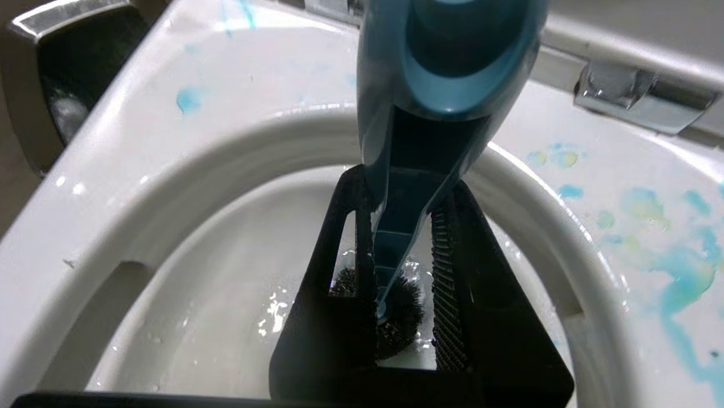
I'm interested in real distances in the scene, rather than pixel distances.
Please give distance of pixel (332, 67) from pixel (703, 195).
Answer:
21.5 cm.
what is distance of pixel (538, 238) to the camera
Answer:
23.8 cm.
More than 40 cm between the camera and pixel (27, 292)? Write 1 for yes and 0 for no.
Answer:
0
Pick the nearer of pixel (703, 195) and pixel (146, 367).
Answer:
Pixel (703, 195).
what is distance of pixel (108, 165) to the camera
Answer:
22.0 cm.
